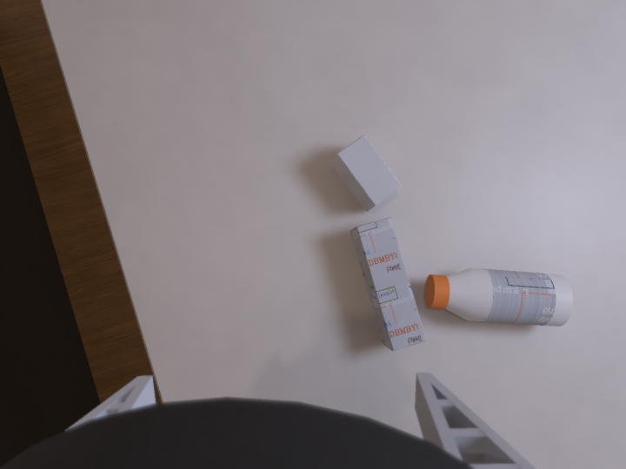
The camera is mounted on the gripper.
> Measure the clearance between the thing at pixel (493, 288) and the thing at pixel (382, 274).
~0.5 inches
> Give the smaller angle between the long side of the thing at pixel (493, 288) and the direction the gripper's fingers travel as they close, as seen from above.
~5 degrees
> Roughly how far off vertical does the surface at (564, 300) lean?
~89 degrees
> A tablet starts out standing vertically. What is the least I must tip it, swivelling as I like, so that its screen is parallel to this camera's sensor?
~84 degrees
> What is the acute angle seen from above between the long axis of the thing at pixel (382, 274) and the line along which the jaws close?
~75 degrees
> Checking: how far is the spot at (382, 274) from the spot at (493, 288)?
~3.7 inches
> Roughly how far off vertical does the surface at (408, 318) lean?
~90 degrees
